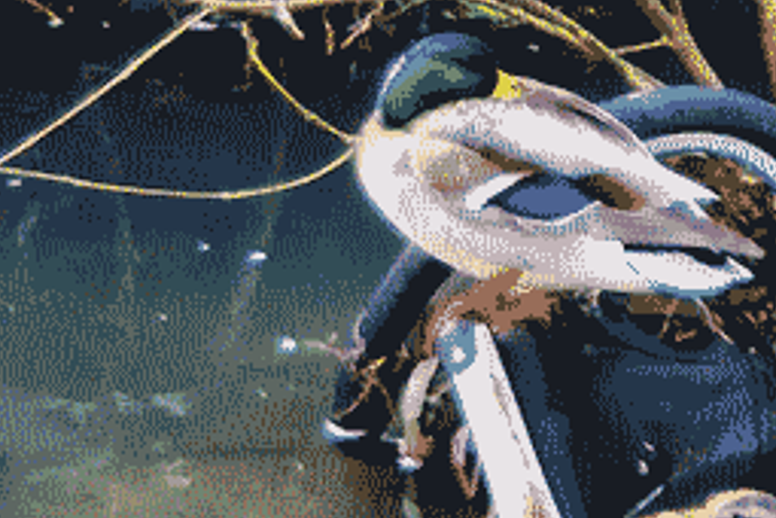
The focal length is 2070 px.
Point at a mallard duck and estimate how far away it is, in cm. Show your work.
Pixel: (534, 184)
Endpoints: (375, 111), (750, 278)
Size in the image = sqrt((750 - 375)^2 + (278 - 111)^2) = 411 px
True size: about 39.0 cm
Depth = focal length * true size / size in the image = 2070 * 39.0 / 411 = 196.4 cm
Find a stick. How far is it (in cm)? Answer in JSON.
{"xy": [77, 105], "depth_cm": 203.8}
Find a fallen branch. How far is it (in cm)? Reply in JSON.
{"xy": [114, 184], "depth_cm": 205.0}
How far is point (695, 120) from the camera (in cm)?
201.6
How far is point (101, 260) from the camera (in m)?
2.053
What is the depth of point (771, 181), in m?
2.034
